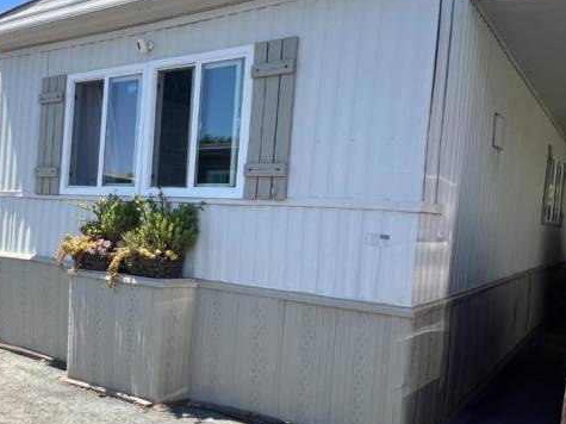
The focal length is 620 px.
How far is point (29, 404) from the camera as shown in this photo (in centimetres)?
475

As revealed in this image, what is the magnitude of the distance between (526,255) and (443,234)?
4.25 meters

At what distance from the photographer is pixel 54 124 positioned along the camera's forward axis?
6223 mm

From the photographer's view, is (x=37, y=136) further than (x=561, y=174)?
No

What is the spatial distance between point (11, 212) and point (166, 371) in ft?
9.69

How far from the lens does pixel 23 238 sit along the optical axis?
6480 mm

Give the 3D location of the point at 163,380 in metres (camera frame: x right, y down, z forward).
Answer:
(-0.96, 1.35, 4.91)

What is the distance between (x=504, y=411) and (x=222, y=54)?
153 inches

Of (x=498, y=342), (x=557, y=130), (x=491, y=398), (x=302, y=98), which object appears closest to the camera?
(x=302, y=98)

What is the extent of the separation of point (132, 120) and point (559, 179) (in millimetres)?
7603

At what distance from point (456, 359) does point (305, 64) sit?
2.75m

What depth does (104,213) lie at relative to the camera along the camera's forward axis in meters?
5.49

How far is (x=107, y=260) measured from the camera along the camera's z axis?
525 cm

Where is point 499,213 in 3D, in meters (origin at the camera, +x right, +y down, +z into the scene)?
(2.20, 0.02, 6.63)

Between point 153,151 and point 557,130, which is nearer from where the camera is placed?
point 153,151

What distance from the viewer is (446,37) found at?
14.2 feet

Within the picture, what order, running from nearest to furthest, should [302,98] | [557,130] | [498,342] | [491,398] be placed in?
[302,98]
[491,398]
[498,342]
[557,130]

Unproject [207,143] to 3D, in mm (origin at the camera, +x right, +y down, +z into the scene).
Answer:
(-641, -581, 5263)

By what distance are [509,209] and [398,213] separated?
324 centimetres

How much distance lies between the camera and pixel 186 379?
513 centimetres

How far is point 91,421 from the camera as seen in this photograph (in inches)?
177

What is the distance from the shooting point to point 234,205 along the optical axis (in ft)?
16.4
